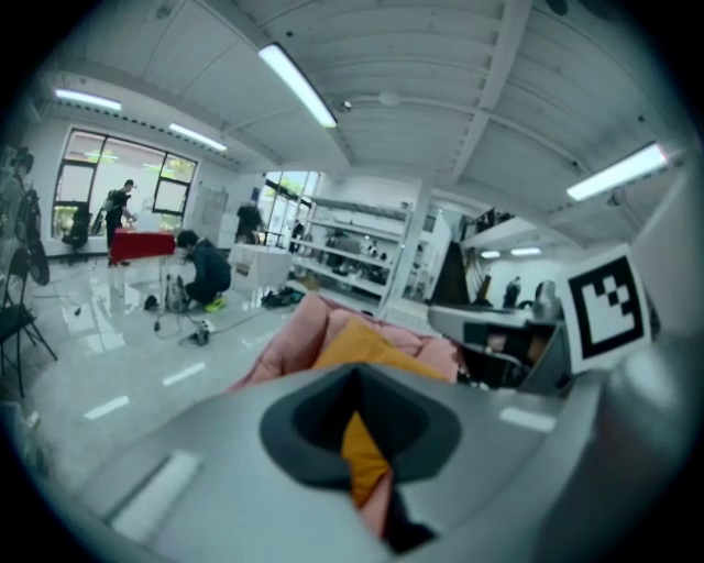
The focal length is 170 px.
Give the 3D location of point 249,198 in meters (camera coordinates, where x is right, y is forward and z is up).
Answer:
(-3.061, 4.054, 2.434)

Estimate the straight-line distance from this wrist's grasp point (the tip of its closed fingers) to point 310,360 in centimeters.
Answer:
55.0

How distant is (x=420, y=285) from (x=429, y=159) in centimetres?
348.9

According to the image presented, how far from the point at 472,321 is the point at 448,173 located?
3.222 m

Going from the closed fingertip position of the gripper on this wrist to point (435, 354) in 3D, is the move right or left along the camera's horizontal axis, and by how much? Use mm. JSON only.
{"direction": "right", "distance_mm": 274}

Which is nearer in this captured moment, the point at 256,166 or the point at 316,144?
the point at 316,144

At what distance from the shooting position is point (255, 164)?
10.877ft

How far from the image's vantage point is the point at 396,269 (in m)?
2.751

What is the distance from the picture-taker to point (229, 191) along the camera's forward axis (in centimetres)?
346.9

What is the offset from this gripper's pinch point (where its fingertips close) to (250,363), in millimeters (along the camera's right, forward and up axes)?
(-883, 1068, -634)

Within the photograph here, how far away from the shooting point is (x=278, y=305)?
2381 mm

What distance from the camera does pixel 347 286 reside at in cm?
321.4

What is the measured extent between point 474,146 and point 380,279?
8.166 ft

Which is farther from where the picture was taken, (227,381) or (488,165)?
(488,165)

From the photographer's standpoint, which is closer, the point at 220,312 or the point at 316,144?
the point at 220,312

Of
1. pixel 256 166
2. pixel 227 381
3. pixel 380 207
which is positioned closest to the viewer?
pixel 227 381

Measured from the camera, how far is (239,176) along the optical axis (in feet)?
11.664

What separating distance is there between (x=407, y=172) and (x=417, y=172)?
17.1 cm

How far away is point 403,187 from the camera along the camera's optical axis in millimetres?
4393

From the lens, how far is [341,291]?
316.5 centimetres

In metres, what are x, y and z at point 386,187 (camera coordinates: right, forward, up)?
(0.966, 4.540, 2.843)

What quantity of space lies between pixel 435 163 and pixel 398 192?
2409 millimetres

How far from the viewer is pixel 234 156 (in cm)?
298.7

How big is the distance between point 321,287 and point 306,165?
2.598 m

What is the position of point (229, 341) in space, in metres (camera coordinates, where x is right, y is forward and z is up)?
(-1.186, 1.307, -0.566)

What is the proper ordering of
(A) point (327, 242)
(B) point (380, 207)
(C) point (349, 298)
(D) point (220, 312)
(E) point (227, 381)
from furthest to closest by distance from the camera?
(C) point (349, 298) > (A) point (327, 242) > (B) point (380, 207) > (D) point (220, 312) > (E) point (227, 381)

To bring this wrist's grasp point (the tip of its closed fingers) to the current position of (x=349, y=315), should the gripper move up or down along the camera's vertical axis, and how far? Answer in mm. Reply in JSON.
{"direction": "down", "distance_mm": 79}
